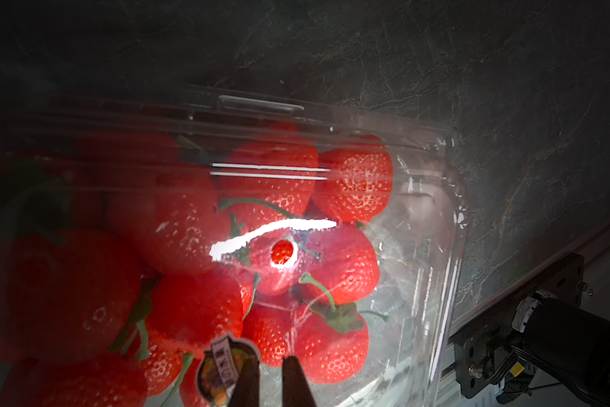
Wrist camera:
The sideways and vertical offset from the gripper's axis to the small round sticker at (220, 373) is 0.6 inches left and 0.0 inches down.
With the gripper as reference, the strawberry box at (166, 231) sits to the left.
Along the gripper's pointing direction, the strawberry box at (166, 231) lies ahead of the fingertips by 1.1 inches.
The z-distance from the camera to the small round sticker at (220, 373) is 3.8 inches.
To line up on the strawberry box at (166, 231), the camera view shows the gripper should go up.
